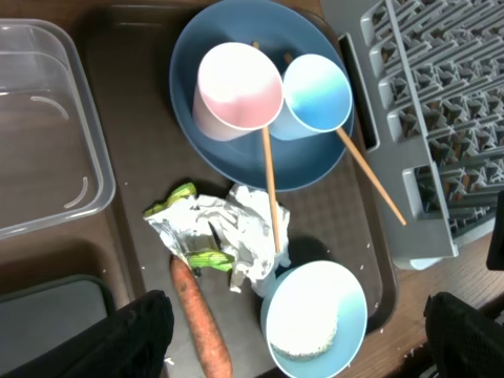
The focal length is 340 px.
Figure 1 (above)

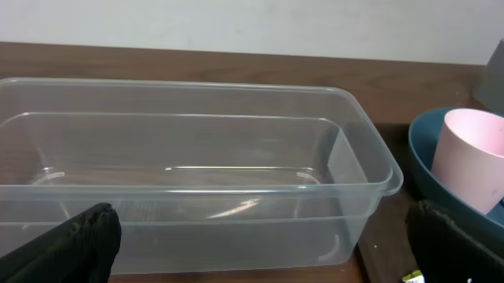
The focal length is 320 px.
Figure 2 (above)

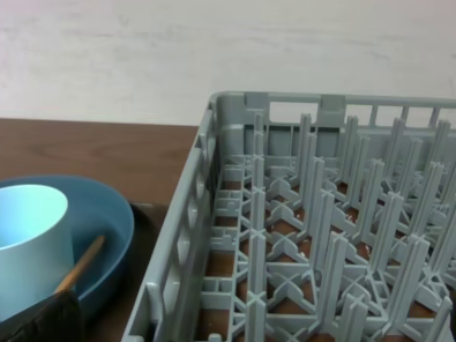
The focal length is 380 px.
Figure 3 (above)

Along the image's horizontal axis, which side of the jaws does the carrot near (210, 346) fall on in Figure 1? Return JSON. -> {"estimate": "left"}
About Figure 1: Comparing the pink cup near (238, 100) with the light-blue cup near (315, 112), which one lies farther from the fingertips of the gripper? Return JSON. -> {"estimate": "light-blue cup"}
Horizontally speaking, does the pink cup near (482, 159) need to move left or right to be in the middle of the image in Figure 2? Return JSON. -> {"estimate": "left"}
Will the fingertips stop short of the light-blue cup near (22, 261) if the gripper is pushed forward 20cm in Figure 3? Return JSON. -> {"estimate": false}
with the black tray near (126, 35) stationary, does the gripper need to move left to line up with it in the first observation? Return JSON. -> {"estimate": true}
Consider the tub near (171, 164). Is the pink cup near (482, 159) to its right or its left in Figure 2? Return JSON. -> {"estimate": "right"}
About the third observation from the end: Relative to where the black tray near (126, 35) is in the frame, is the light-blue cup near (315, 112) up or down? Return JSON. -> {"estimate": "down"}
